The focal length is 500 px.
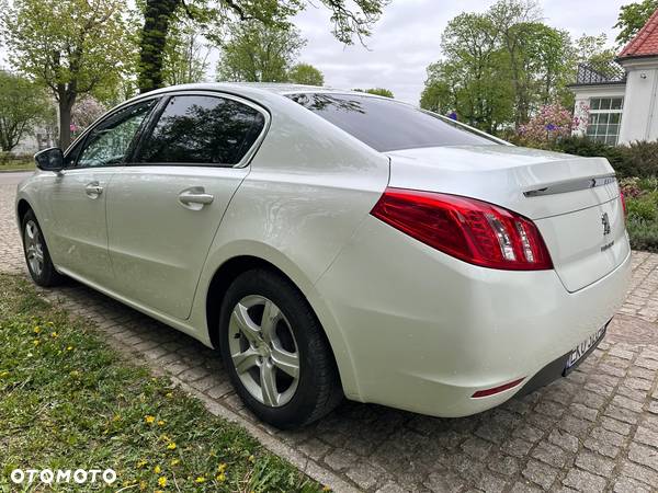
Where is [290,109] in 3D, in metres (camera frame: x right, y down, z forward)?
(-0.18, -0.64, 2.30)

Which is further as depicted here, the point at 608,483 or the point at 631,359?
the point at 631,359

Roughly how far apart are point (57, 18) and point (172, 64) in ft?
56.7

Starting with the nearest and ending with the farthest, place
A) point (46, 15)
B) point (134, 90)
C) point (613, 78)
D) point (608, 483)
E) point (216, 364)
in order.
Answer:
point (608, 483)
point (216, 364)
point (134, 90)
point (46, 15)
point (613, 78)

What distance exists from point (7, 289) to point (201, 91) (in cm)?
291

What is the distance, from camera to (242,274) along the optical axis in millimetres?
2307

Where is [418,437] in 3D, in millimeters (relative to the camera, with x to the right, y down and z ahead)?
(419, 897, 2328)

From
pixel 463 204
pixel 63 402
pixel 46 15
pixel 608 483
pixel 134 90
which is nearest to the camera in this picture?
pixel 463 204

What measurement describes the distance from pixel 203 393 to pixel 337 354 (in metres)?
1.06

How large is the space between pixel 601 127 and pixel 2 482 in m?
27.8

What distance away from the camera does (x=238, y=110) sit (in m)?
2.57

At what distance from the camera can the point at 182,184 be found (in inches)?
101

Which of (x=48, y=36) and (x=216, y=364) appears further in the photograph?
(x=48, y=36)

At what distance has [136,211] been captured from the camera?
287 centimetres

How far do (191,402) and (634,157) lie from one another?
453 inches

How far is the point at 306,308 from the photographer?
2.04m

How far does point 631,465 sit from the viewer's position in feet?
6.99

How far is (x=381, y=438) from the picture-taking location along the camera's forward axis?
7.59 ft

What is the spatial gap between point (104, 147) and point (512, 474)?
3.20 meters

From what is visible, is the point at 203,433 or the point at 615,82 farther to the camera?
the point at 615,82

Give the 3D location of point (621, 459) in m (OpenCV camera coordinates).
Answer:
(1.27, 0.93, 2.17)

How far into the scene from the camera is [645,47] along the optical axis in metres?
17.8

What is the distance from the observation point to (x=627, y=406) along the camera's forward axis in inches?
102
